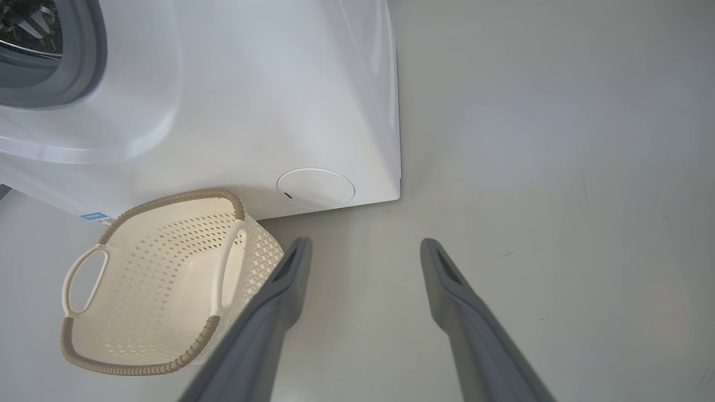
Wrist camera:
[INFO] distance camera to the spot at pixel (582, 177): 33 cm
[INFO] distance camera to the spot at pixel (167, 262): 47 cm
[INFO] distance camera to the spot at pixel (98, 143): 32 cm
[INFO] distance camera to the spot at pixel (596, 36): 43 cm
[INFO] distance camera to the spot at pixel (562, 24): 47 cm
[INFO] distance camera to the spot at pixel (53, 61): 24 cm
